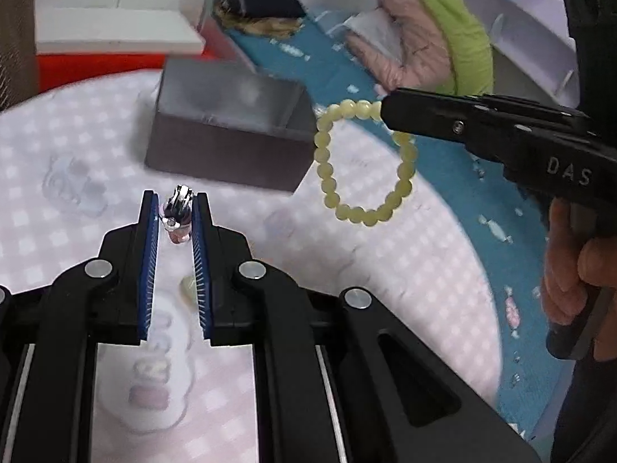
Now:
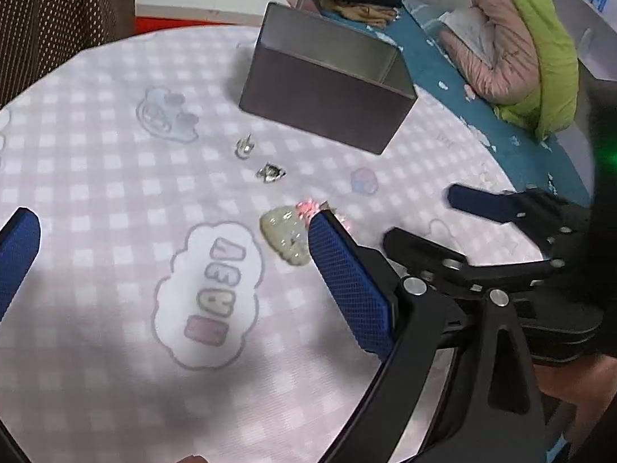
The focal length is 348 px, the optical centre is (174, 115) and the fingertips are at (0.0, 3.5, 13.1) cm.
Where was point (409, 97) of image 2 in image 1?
[315, 142]
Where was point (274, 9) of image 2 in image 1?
[170, 65]
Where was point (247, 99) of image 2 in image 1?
[152, 156]
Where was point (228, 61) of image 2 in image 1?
[130, 115]
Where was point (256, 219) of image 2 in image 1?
[176, 284]
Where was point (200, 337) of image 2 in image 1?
[145, 404]
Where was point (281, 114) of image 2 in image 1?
[189, 168]
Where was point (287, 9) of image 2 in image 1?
[183, 61]
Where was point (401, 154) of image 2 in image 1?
[315, 188]
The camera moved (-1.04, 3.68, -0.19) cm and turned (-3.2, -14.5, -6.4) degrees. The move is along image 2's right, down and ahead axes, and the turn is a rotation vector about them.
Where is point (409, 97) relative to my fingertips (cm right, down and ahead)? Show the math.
In image 1: (315, 142)
Lens distortion: too large to triangulate
Estimated depth: about 23.2 cm
Right of the camera: about 18.8 cm
Down from the camera: about -1.4 cm
From the fingertips = (right, down, depth) - fingertips = (18.8, -1.4, 23.2) - (0.0, 3.5, 13.1) = (18.8, -4.9, 10.1) cm
Between the fingers? no
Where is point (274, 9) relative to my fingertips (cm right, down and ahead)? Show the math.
In image 1: (170, 65)
Lens distortion: too large to triangulate
Estimated depth: about 31.9 cm
Right of the camera: about 9.7 cm
Down from the camera: about -10.4 cm
From the fingertips = (right, down, depth) - fingertips = (9.7, -10.4, 31.9) - (0.0, 3.5, 13.1) = (9.7, -13.9, 18.8) cm
Between the fingers? no
